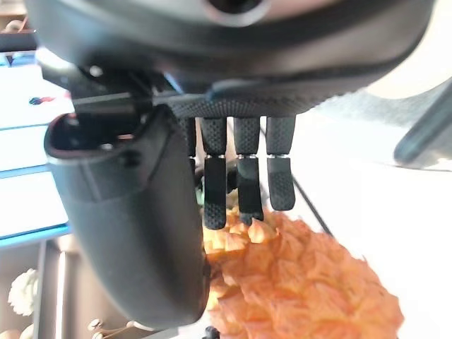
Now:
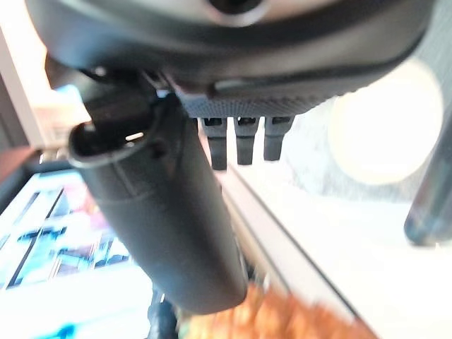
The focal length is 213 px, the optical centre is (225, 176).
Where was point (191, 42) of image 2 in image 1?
on the gripper
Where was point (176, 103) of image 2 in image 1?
on the gripper
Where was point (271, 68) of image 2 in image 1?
on the gripper
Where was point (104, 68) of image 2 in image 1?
on the gripper
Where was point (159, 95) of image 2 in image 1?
moved
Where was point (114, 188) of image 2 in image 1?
on the gripper
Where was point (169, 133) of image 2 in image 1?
on the gripper
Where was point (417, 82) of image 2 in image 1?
out of view
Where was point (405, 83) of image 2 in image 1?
out of view
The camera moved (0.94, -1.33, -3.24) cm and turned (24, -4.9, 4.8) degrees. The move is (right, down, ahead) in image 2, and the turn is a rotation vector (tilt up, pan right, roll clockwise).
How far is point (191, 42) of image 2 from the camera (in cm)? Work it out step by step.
In image 1: it moves with the camera, so can't triangulate
Depth by eye ≈ 4.0 cm
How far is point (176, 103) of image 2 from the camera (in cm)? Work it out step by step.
In image 1: it moves with the camera, so can't triangulate
Depth by eye ≈ 5.5 cm
